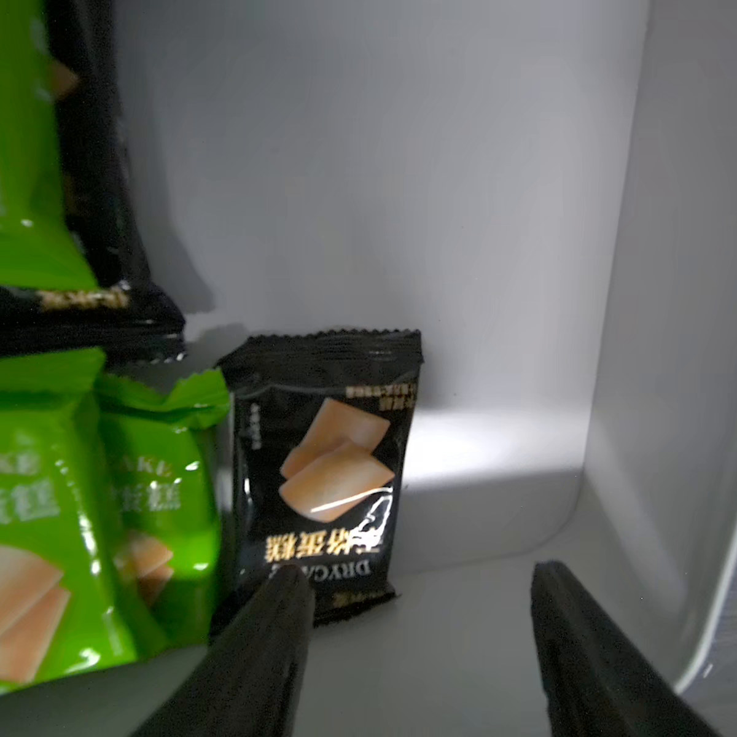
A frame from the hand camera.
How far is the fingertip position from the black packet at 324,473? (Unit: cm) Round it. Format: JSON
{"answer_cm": 3}
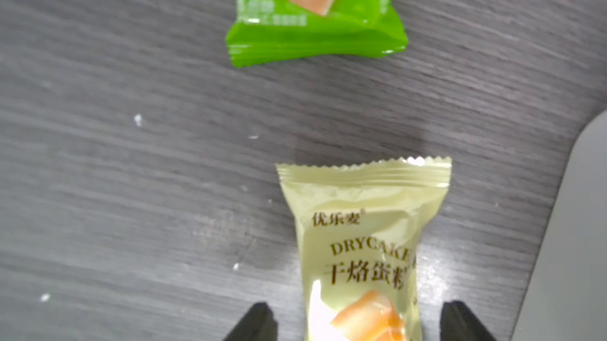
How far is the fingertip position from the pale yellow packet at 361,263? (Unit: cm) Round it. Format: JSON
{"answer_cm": 2}
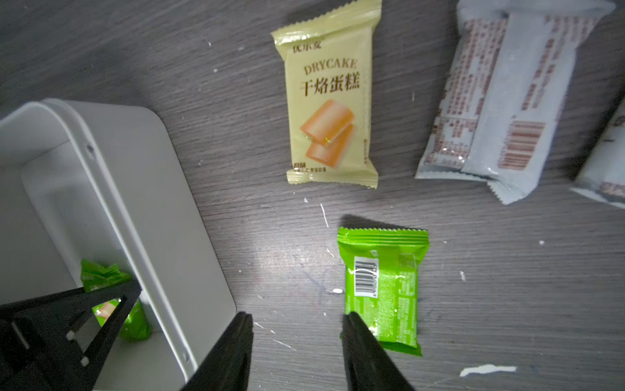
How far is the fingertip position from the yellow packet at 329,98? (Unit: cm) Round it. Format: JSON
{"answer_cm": 10}
